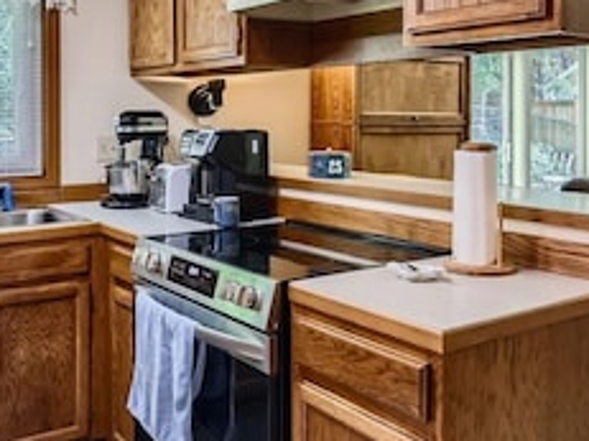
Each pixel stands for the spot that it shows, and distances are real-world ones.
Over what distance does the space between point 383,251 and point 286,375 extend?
58cm

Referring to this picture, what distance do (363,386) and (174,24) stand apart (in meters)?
2.00

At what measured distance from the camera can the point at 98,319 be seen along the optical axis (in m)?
2.78

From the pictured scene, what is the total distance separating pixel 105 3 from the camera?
3.31m

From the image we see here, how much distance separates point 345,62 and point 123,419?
62.6 inches

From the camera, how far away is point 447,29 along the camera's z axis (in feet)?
6.16

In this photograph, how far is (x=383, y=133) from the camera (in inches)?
142

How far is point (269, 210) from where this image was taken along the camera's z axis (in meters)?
2.83

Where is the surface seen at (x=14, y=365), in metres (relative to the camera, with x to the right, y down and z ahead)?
(-1.02, 0.51, 2.61)

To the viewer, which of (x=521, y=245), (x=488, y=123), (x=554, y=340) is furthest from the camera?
(x=488, y=123)

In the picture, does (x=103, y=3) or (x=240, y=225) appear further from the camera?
(x=103, y=3)

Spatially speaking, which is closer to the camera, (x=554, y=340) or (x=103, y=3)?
(x=554, y=340)

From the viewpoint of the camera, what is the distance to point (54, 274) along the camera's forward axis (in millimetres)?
2664

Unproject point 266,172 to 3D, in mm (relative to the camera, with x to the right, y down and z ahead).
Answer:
(-120, -211, 2868)

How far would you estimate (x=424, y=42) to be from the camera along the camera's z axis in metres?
1.97

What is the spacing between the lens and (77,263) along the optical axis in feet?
8.91

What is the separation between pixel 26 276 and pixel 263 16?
1320mm

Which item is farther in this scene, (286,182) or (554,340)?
(286,182)

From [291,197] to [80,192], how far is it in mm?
1155

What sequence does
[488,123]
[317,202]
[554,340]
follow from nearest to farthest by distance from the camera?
[554,340], [317,202], [488,123]

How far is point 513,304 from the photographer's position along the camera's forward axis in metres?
1.59

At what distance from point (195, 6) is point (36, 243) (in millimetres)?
1165

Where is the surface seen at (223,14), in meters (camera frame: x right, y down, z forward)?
(-0.29, -0.84, 2.75)
